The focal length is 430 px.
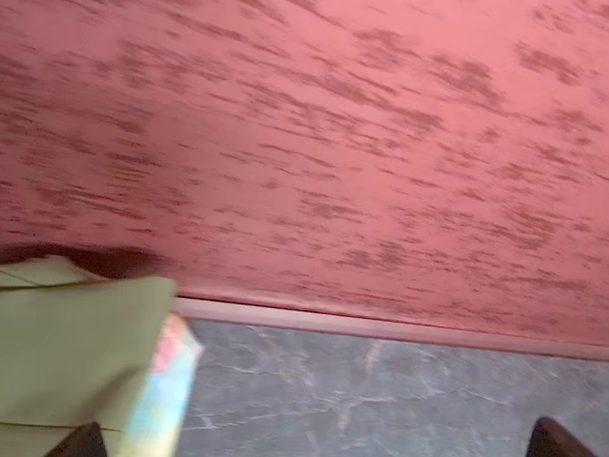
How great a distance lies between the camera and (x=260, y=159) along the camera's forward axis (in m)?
0.325

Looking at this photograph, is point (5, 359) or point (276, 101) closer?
point (276, 101)

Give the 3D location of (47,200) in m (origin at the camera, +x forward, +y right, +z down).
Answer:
(0.359, -0.212, -0.022)

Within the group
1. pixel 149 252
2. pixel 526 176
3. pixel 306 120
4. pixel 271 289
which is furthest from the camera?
pixel 271 289

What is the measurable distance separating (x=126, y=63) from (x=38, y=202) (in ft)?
0.546

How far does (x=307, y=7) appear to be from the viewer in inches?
9.12

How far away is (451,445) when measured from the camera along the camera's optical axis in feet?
1.580

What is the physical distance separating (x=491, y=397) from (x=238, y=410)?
314mm

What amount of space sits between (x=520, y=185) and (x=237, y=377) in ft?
1.035

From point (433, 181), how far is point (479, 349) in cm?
30.9

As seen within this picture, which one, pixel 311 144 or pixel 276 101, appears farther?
pixel 311 144

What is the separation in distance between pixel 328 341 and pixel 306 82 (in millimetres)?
308

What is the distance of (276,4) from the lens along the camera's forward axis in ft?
0.754

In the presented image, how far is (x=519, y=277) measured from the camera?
1.585 ft

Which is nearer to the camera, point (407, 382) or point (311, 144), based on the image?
point (311, 144)

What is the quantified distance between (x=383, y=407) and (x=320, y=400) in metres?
0.075

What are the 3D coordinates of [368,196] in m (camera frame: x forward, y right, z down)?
(0.362, 0.055, -0.026)

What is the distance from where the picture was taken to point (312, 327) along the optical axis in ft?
1.642

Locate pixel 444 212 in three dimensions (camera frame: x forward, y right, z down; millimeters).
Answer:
(383, 127, -14)

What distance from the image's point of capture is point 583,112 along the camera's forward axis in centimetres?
29.5

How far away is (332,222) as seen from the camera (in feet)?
1.286

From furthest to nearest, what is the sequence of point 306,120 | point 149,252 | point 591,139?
point 149,252 → point 591,139 → point 306,120

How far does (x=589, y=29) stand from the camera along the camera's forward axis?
0.244 meters
